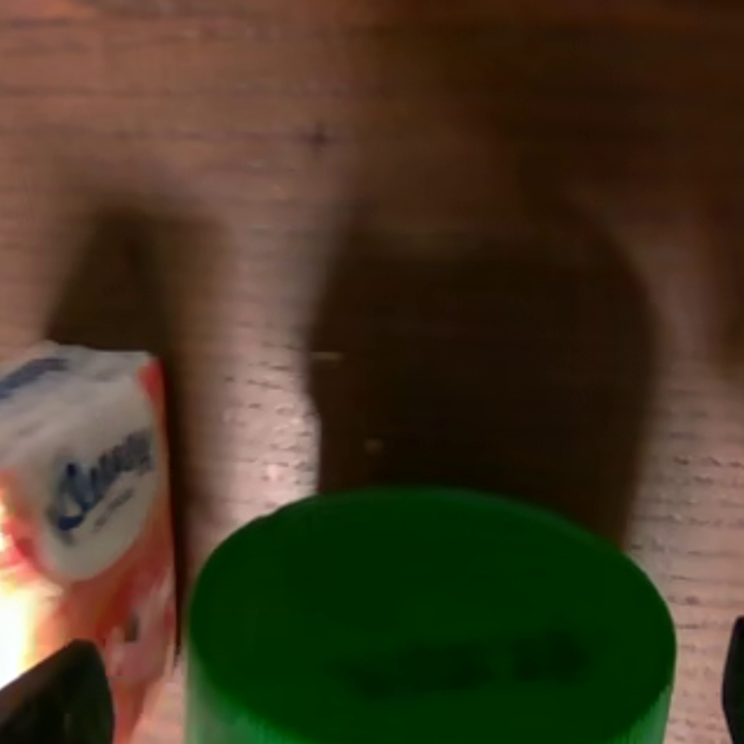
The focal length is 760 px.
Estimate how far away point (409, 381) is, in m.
0.131
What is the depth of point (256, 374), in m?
0.135
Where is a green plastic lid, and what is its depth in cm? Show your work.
Pixel: (435, 637)
Endpoints: (188, 666), (674, 666)
Size in the image = 674 − 188 = 486 px
Real size ≈ 5.8 cm
Distance = focal length × real size / size in the image = 760 × 5.8 / 486 = 9.1 cm
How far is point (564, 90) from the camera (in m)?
0.111
